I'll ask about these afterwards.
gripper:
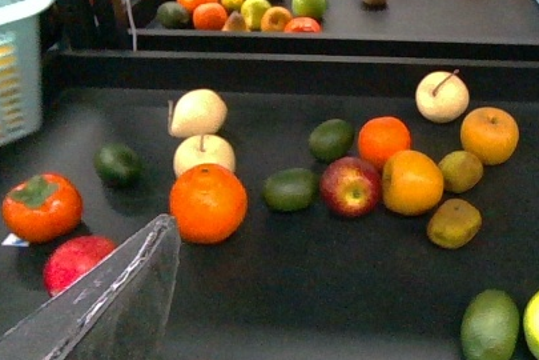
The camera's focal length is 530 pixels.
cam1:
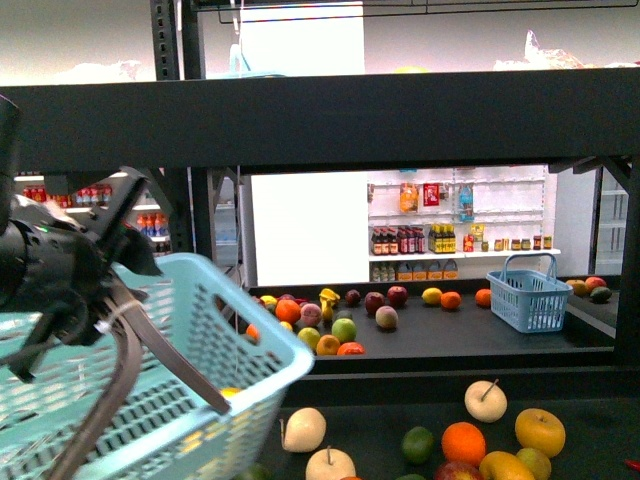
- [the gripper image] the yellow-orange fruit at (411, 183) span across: 8 cm
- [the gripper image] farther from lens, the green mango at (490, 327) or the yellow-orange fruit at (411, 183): The yellow-orange fruit
